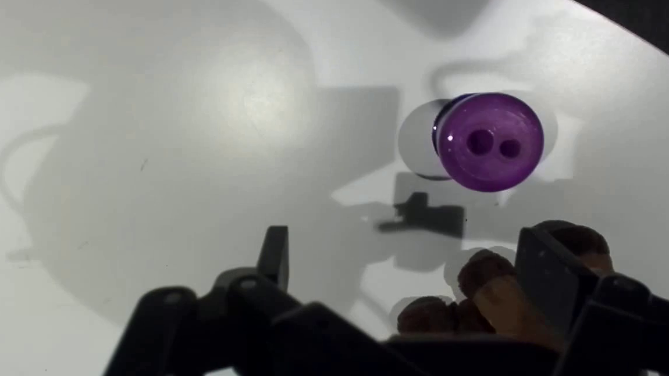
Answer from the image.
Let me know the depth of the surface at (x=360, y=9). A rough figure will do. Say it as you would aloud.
twenty-five centimetres
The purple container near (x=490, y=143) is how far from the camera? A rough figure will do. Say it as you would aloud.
twenty centimetres
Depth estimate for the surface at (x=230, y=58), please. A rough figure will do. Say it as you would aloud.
twenty-six centimetres
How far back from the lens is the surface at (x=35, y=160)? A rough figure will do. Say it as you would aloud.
thirty centimetres
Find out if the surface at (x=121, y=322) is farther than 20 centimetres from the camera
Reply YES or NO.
YES
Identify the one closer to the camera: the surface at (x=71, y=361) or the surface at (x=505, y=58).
the surface at (x=505, y=58)
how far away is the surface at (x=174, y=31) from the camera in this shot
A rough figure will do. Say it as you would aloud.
twenty-seven centimetres
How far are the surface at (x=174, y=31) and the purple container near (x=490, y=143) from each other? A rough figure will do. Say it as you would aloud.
twenty centimetres
